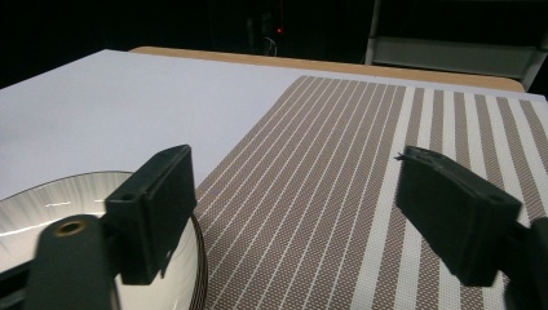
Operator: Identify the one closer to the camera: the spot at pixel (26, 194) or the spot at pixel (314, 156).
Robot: The spot at pixel (26, 194).
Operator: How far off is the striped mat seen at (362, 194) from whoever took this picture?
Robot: Roughly 229 millimetres.
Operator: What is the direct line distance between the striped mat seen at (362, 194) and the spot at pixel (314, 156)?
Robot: Roughly 62 millimetres.
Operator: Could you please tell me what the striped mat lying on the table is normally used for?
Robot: Protecting the table during meals
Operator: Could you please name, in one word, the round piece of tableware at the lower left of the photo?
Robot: Plate
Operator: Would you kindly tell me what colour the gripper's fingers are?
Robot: The gripper's fingers are black.
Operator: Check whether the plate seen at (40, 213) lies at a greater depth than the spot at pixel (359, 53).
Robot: Nope.
